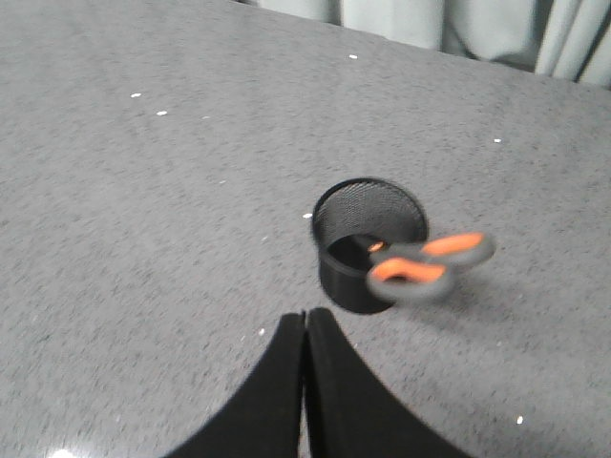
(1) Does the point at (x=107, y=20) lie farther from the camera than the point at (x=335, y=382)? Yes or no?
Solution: Yes
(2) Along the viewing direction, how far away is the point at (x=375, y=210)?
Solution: 39.3 centimetres
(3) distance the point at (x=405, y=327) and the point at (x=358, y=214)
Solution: 10.8 centimetres
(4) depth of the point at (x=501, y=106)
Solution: 53.5 centimetres
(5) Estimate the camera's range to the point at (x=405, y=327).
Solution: 41.0 centimetres
